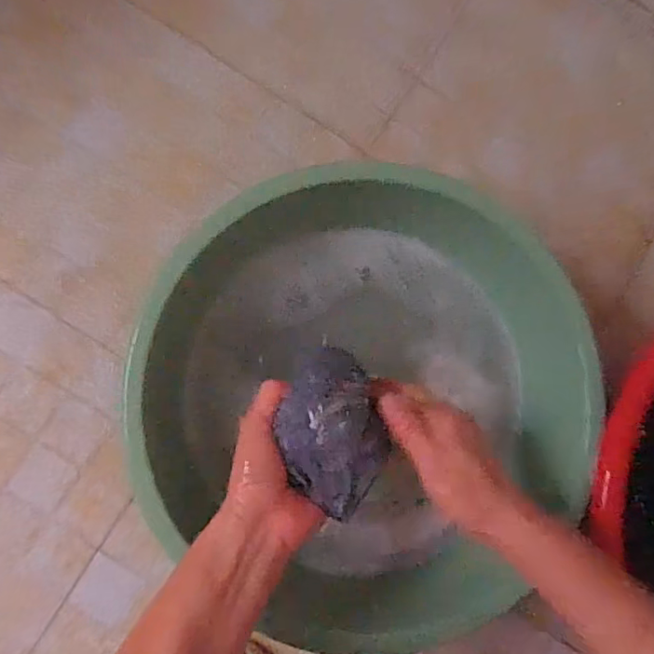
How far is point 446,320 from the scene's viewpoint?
1.534ft

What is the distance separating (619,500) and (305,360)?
257 millimetres

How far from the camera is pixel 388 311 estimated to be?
1.550ft

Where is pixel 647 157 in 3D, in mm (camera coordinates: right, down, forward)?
(340, -180, 570)

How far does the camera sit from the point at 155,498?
36.0 cm

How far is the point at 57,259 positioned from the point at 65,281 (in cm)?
2.2

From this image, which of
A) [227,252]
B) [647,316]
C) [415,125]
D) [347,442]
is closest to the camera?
[347,442]

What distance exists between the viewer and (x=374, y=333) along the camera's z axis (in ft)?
1.55

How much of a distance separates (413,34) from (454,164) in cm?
15.1

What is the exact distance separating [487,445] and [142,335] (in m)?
0.25

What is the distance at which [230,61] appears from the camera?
539mm

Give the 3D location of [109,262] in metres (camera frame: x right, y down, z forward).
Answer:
(-0.203, -0.060, 0.500)

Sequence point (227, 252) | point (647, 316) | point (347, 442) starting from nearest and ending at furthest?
1. point (347, 442)
2. point (227, 252)
3. point (647, 316)

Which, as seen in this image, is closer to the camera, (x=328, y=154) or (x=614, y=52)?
(x=328, y=154)

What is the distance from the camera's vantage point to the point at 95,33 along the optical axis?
1.696ft

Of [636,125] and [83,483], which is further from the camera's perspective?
[636,125]

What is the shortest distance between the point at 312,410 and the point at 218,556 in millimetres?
100

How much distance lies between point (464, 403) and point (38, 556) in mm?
397

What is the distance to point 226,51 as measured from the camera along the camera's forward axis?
1.769 ft

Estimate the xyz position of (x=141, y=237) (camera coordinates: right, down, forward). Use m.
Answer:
(-0.176, -0.085, 0.507)

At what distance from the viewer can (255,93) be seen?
0.54m

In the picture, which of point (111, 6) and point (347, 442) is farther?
point (111, 6)

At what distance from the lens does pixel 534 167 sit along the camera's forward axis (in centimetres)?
55.4
